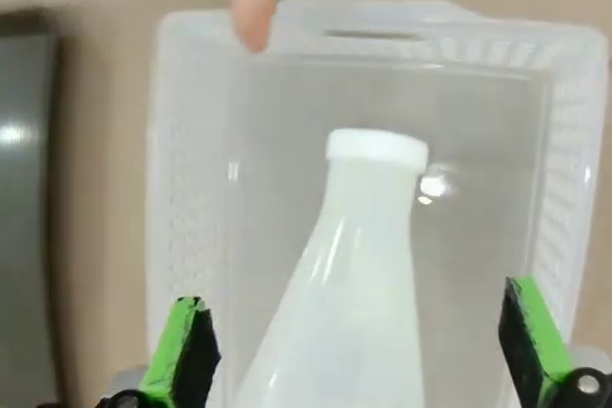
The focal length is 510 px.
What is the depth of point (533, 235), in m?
0.280
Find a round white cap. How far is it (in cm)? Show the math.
Position in the image: (362, 144)
Edge pixels: (328, 141), (426, 155)
Size in the image = √((426 − 328)² + (155 − 141)²) = 99 px
Physical size ≈ 4.9 cm
Depth = focal length × physical size / size in the image = 510 × 4.9 / 99 = 25.2 cm
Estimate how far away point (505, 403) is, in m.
0.292
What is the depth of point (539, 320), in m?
0.117
